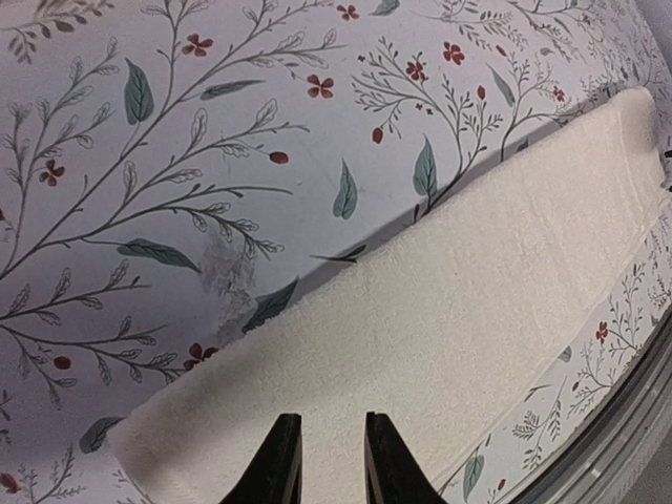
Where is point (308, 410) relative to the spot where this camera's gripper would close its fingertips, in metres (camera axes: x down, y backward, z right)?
(0.017, -0.048, -0.011)

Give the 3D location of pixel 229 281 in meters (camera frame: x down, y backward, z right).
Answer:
(0.014, -0.140, -0.041)

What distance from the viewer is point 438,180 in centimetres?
17.4

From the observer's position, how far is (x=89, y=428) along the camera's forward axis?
115mm

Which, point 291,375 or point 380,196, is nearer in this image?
point 291,375

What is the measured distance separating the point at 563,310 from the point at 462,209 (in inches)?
4.23

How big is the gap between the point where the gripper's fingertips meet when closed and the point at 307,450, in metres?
0.061

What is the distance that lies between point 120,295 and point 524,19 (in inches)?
12.78

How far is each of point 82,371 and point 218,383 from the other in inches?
2.35

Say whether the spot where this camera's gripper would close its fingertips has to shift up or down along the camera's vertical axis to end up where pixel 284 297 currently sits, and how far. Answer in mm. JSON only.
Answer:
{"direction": "up", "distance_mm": 31}

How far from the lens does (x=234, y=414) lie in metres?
0.130

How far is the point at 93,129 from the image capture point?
0.125 meters

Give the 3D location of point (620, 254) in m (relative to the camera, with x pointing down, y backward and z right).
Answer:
(0.006, -0.227, 0.234)

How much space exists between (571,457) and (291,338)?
0.833 feet

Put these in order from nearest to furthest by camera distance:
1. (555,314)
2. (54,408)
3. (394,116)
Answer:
(54,408) → (394,116) → (555,314)

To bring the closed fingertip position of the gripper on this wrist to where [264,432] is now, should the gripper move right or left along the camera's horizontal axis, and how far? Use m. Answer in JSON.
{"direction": "left", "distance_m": 0.029}

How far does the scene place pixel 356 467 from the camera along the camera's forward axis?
0.147 m

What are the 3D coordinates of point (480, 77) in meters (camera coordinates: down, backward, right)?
(-0.105, -0.191, 0.091)

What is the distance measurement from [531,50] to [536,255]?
0.159 meters

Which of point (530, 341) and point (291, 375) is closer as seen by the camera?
point (291, 375)

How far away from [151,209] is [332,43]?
0.118m

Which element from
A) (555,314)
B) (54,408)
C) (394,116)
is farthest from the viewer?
(555,314)

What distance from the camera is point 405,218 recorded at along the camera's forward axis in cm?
16.6

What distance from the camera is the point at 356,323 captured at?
0.495 feet

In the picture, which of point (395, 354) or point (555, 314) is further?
point (555, 314)

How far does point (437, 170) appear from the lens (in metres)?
0.174

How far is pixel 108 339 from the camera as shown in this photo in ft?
0.400
